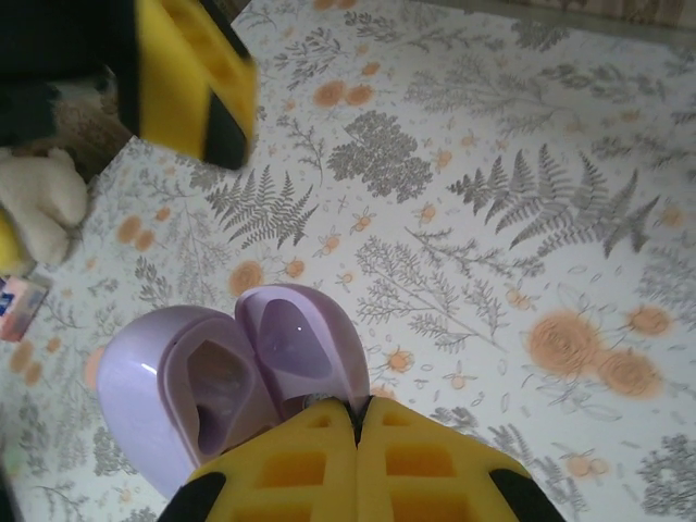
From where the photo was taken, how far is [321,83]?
0.511 meters

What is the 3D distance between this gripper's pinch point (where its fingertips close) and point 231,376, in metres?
0.030

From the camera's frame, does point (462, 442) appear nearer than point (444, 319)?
Yes

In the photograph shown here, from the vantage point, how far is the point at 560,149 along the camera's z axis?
0.357 meters

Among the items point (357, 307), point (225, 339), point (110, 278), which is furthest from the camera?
point (110, 278)

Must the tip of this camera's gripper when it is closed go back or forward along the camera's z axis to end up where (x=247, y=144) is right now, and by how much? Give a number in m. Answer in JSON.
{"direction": "forward", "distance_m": 0.042}

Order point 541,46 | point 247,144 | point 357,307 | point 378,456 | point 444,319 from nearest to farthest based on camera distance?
point 378,456
point 247,144
point 444,319
point 357,307
point 541,46

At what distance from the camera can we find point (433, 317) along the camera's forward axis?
0.341 metres

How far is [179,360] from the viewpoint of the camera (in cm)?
8.2

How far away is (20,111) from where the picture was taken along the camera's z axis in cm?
14.5

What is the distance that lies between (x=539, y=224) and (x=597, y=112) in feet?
0.379

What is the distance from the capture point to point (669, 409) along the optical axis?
10.21 inches

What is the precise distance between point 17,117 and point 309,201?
0.304 metres

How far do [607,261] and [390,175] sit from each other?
201 mm

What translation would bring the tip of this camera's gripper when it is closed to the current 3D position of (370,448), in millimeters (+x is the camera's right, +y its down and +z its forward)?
(2, -5, -24)

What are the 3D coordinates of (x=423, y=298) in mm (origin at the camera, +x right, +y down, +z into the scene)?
(60, 31, 351)

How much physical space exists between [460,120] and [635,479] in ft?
1.039

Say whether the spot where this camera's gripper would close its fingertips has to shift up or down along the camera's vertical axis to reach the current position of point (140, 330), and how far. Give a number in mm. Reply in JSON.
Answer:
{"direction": "up", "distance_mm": 22}

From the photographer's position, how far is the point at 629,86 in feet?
1.168

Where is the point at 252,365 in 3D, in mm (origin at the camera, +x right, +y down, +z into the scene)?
(-23, 25, 100)

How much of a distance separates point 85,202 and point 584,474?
2.118 ft

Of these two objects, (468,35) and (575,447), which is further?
(468,35)

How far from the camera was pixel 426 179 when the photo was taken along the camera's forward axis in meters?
0.396

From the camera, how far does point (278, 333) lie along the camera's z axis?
0.322ft

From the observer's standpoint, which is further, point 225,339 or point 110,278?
point 110,278

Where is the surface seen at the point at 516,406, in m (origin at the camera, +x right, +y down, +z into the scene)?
(0.114, 0.101, 0.293)

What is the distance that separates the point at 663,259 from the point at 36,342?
66.0cm
